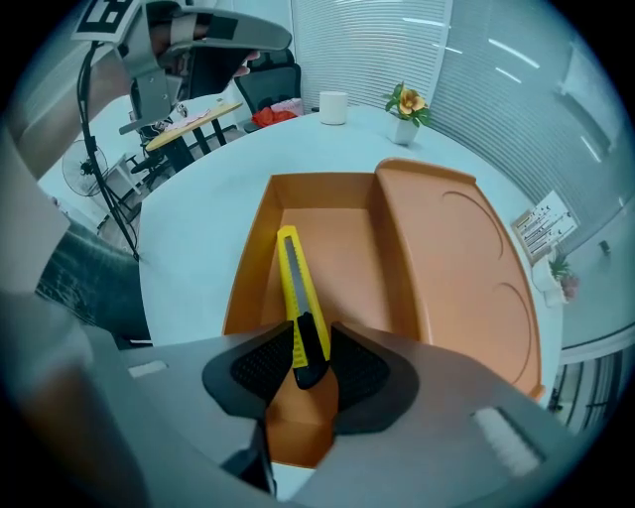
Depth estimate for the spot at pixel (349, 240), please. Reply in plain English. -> Close to 16.5 cm.
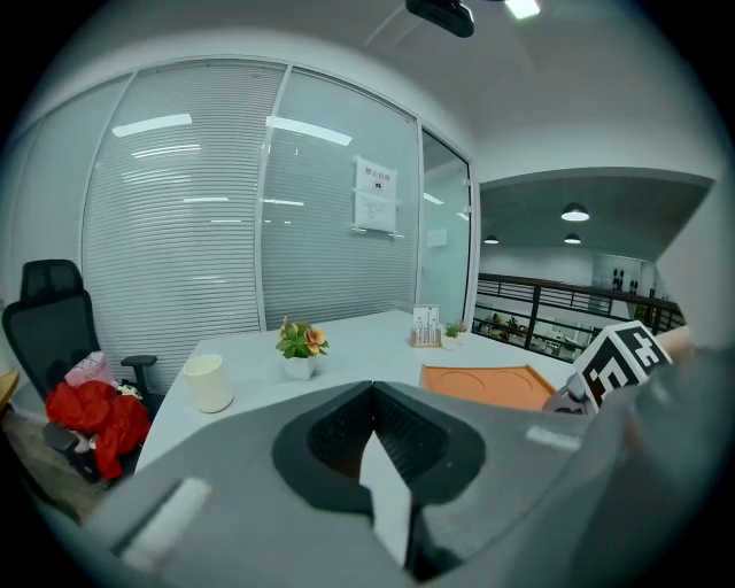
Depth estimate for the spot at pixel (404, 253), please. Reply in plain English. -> Close to 121.7 cm.
